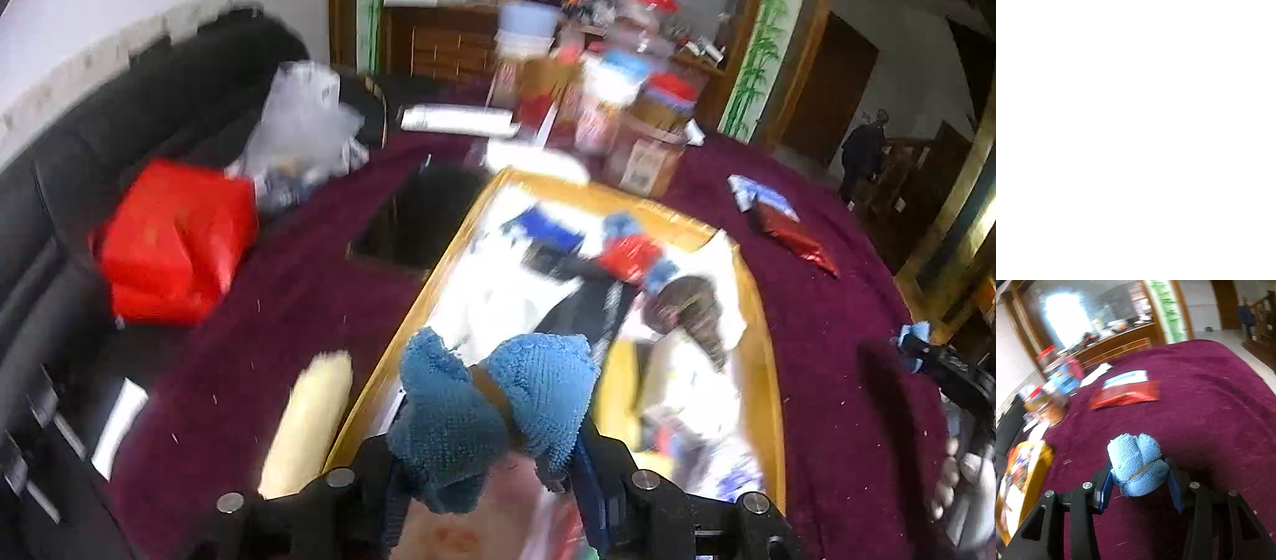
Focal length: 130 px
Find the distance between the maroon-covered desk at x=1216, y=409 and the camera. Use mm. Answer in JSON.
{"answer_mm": 203}

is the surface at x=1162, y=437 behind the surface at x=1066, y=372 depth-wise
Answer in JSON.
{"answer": false}

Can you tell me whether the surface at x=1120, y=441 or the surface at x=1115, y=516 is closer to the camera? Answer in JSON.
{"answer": "surface at x=1120, y=441"}

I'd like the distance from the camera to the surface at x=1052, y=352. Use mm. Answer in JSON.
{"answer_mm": 383}

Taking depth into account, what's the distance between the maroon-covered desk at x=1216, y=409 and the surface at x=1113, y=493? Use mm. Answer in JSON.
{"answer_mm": 219}

